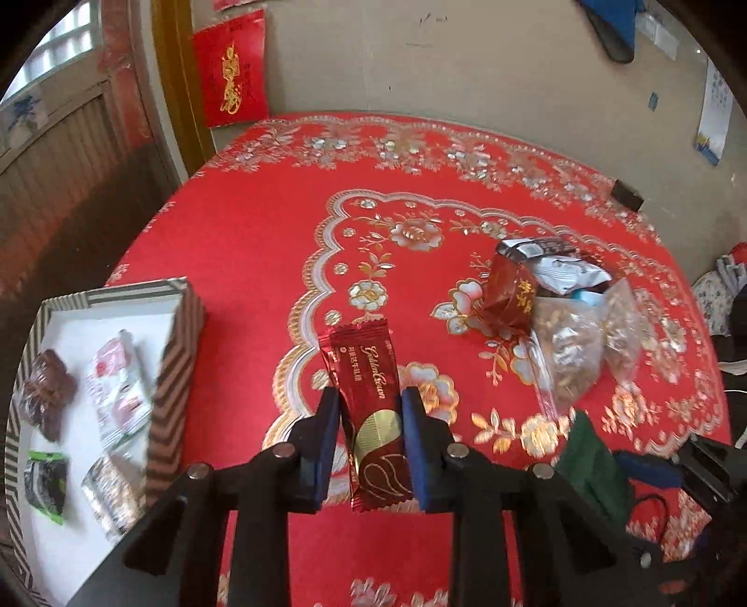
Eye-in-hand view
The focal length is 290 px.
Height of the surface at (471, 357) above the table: 0.0 in
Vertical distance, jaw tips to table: 1.3 in
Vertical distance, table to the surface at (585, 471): 1.6 in
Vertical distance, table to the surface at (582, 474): 1.5 in
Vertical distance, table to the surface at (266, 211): 0.0 in
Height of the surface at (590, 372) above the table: 1.0 in
